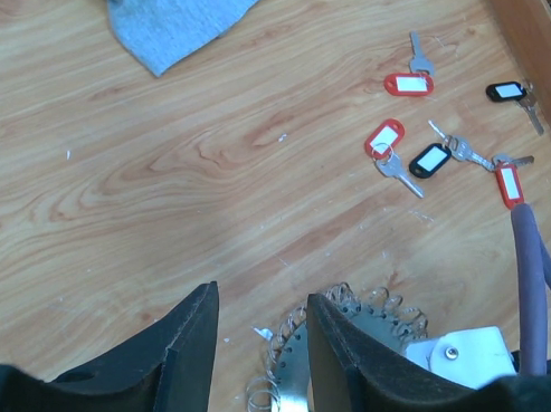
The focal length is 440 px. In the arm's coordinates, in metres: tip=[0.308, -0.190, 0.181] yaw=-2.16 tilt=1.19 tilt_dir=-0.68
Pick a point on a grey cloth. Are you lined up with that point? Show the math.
Grey cloth: pixel (167, 13)
Where the gripper would land if lowered straight down: (202, 339)
Error right in the image ~ -0.049 m
Error up in the image ~ 0.245 m
Image right, in the arm's axes = (cos(yaw), sin(yaw)) = (cos(-2.16), sin(-2.16)) = (-0.556, -0.831)
Image up, in the arm's axes = (-sin(yaw), cos(yaw)) = (0.831, -0.556)
Move = error right * image right + error up * image up = -0.049 * (-0.556, -0.831) + 0.245 * (0.831, -0.556) = (0.231, -0.096) m
New position = tip + move = (0.308, -0.190) + (0.231, -0.096) = (0.539, -0.286) m
Distance to move = sqrt(0.231**2 + (-0.096)**2) = 0.250 m
Lined up (within 0.02 m)? 0.250 >= 0.02, so no
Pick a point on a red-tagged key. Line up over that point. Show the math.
Red-tagged key: pixel (390, 133)
Where the gripper would land if lowered straight down: (202, 339)
Error right in the image ~ 0.153 m
Error up in the image ~ 0.188 m
Image right, in the arm's axes = (cos(yaw), sin(yaw)) = (cos(-2.16), sin(-2.16)) = (-0.556, -0.831)
Image up, in the arm's axes = (-sin(yaw), cos(yaw)) = (0.831, -0.556)
Move = error right * image right + error up * image up = 0.153 * (-0.556, -0.831) + 0.188 * (0.831, -0.556) = (0.071, -0.232) m
New position = tip + move = (0.308, -0.190) + (0.071, -0.232) = (0.379, -0.422) m
Distance to move = sqrt(0.071**2 + (-0.232)**2) = 0.243 m
Lined up already (within 0.02 m)? 0.243 >= 0.02, so no
